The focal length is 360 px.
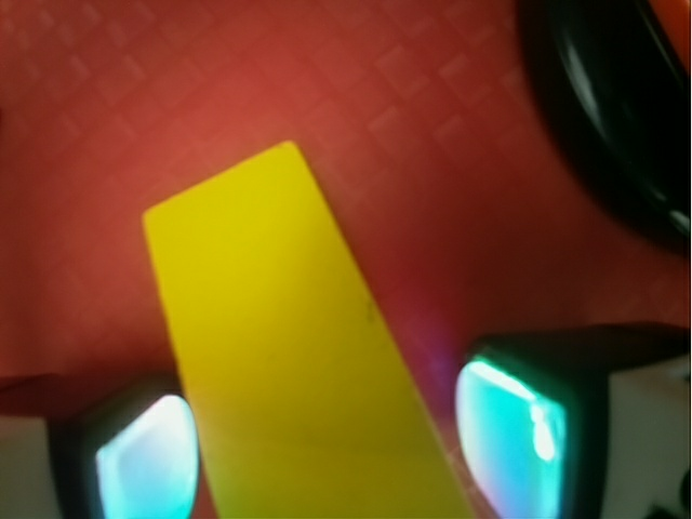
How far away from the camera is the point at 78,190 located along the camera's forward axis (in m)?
0.066

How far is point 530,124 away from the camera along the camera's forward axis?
64 millimetres

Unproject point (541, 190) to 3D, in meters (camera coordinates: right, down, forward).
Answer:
(0.039, -0.014, 0.064)

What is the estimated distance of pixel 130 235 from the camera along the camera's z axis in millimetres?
66

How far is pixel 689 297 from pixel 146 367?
0.355 ft

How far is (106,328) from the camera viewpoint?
0.066 m

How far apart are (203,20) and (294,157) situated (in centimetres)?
3.5

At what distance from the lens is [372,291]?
0.065 m

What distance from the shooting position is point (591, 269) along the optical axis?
0.064 m

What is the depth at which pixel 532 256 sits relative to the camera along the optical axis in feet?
0.212

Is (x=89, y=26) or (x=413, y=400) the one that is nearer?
(x=413, y=400)

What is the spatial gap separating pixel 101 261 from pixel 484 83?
7.9 centimetres

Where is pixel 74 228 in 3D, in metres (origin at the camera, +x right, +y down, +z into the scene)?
(-0.049, -0.007, 0.066)

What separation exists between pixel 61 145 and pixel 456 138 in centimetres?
7.5

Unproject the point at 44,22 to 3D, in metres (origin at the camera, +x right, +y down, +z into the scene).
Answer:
(-0.059, -0.050, 0.065)

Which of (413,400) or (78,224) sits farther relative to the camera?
(78,224)

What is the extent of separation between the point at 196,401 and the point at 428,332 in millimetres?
41

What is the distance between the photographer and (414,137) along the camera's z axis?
0.212 feet

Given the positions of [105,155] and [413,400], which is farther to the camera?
[105,155]

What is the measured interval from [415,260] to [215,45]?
5.5cm

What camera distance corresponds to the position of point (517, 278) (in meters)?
0.065
